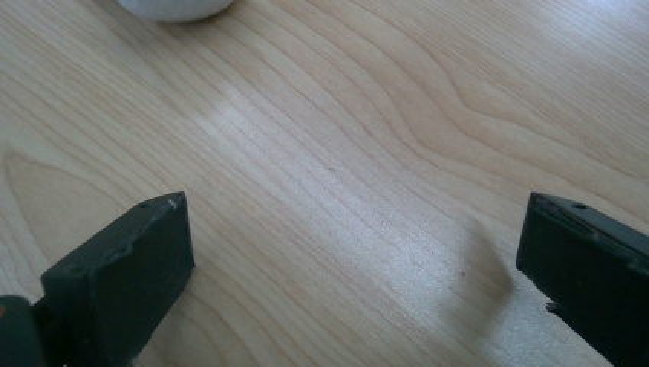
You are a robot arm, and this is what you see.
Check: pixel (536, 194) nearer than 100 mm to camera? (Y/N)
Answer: Y.
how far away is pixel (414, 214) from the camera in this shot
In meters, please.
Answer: Approx. 0.11 m.
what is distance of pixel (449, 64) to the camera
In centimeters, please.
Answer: Approx. 13 cm.
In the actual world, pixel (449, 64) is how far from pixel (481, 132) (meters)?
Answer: Approx. 0.03 m.
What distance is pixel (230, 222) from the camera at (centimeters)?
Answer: Approx. 10 cm.
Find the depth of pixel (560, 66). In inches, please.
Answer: Approx. 5 in.
